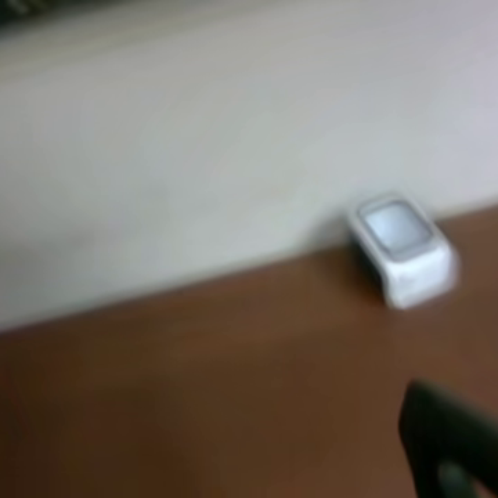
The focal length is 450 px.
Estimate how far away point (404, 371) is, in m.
0.518
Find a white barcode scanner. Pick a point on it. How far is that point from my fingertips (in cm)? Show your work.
Where the fingertips would meet: at (179, 408), depth ~ 9.5 cm
White barcode scanner: at (401, 246), depth ~ 56.6 cm
Forward = object depth - fingertip depth = 56.6 - 9.5 = 47.1 cm
Right of the fingertips ~ 27.6 cm
Down from the fingertips ~ -3.7 cm
Straight-line distance = sqrt(forward**2 + right**2 + down**2) = sqrt(47.1**2 + 27.6**2 + (-3.7)**2) = 54.7 cm
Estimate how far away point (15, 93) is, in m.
0.491
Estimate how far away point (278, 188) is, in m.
0.615
